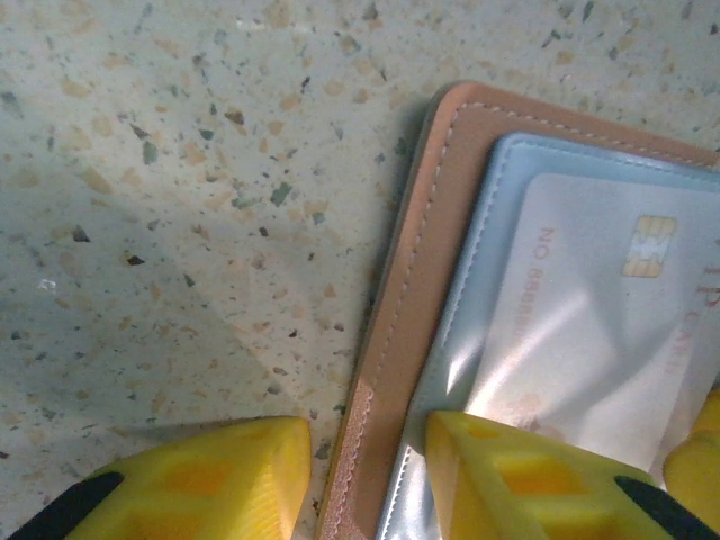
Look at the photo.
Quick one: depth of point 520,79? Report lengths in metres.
About 0.072 m
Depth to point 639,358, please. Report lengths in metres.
About 0.091 m
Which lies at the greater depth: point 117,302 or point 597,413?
Point 597,413
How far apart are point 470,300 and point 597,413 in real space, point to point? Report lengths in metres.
About 0.042 m
